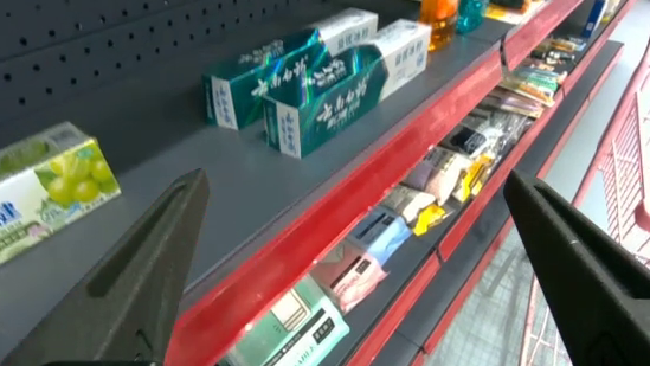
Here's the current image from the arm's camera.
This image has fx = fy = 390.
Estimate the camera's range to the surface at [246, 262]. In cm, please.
24.8 cm
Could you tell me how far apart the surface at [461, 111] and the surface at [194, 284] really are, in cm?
33.8 cm
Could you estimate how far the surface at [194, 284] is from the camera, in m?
0.233 m
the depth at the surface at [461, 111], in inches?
17.1 in
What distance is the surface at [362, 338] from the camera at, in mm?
649 mm
